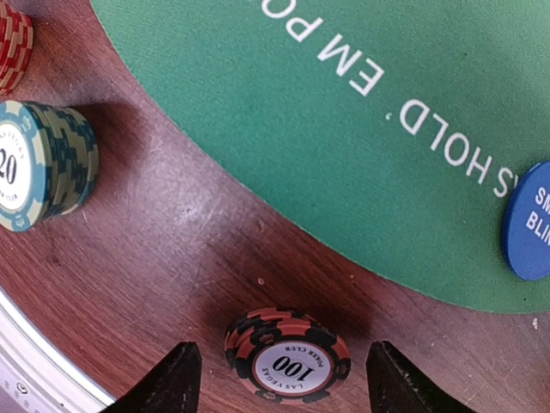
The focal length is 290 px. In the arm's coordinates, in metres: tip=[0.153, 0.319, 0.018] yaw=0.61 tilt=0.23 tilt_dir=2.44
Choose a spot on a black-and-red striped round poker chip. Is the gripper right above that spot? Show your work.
Black-and-red striped round poker chip: pixel (289, 355)
Where the gripper would land: (283, 360)
Gap right in the image ≈ 0.002 m
Gap up in the image ≈ 0.006 m
Image right, in the arm's axes = (cos(yaw), sin(yaw)) = (cos(0.61), sin(0.61)) = (0.820, 0.573)
Image up, in the arm's axes = (-sin(yaw), cos(yaw)) = (-0.573, 0.820)
Move = gap right × image right + gap up × image up = 0.002 × (0.820, 0.573) + 0.006 × (-0.573, 0.820) = (-0.002, 0.006) m
Target = tip + move = (0.153, 0.319) + (-0.002, 0.006) = (0.151, 0.325) m
Distance to move = √((-0.002)² + 0.006²) = 0.006 m
Lined up (within 0.02 m)? 0.006 < 0.02, so yes
